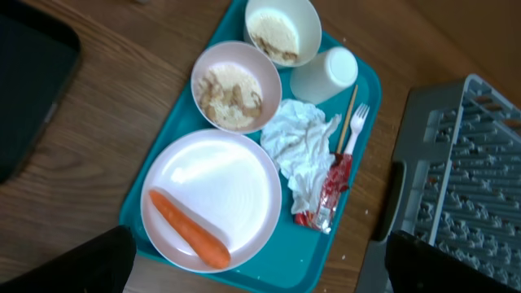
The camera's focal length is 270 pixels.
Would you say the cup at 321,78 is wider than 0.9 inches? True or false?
True.
